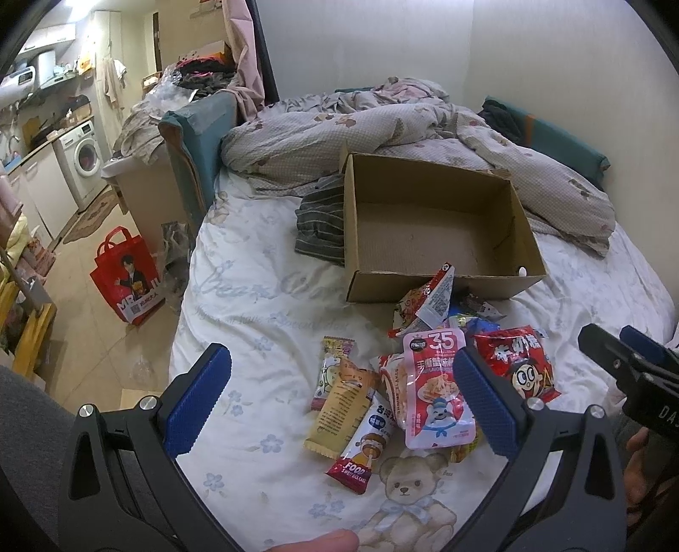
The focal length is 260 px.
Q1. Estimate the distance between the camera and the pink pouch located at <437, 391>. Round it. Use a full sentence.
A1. Along the camera's viewing axis, the pink pouch located at <437, 391> is 8 inches out.

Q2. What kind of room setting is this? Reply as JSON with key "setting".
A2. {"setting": "bedroom"}

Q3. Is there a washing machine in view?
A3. Yes, there is a white washing machine in the background.

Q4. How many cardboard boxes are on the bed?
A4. There is one cardboard box on the bed.

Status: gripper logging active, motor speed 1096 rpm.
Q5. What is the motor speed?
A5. 1096 rpm

